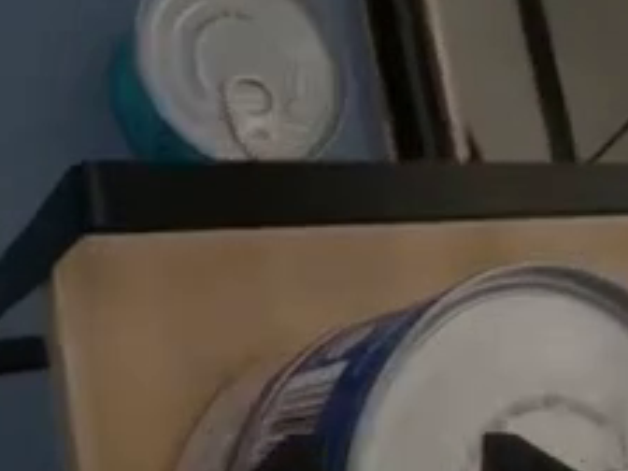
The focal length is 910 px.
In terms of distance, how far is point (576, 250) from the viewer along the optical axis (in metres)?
0.23

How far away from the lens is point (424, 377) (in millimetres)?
129

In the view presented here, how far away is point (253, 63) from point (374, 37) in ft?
0.30

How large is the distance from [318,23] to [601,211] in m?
0.18

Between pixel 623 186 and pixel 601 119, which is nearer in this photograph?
pixel 623 186

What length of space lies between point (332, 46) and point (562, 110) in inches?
58.57

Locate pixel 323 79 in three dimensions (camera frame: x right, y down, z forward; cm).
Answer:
(0.4, -5.9, 36.0)

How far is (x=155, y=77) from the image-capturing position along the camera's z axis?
0.32 metres

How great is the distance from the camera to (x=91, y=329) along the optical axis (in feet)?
0.55

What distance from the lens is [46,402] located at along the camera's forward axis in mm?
301

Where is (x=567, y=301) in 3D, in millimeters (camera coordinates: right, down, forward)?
(40, 10, 143)

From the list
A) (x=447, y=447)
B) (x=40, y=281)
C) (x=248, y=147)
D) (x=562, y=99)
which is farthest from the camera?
(x=562, y=99)

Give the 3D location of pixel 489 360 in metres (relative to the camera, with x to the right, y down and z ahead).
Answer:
(0.026, 0.019, 0.134)

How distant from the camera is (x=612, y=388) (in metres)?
0.14

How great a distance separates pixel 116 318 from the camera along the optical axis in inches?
6.70

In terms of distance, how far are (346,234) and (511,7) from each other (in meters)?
1.68

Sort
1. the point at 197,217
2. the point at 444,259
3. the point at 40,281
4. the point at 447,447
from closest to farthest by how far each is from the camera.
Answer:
1. the point at 447,447
2. the point at 197,217
3. the point at 40,281
4. the point at 444,259

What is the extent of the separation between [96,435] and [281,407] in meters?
0.04

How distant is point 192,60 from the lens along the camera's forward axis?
0.33 m

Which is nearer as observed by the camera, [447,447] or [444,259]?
[447,447]

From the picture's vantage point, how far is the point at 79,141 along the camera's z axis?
33.4 cm

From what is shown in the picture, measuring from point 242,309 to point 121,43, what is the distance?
0.645 ft

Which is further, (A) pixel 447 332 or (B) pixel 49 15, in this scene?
(B) pixel 49 15
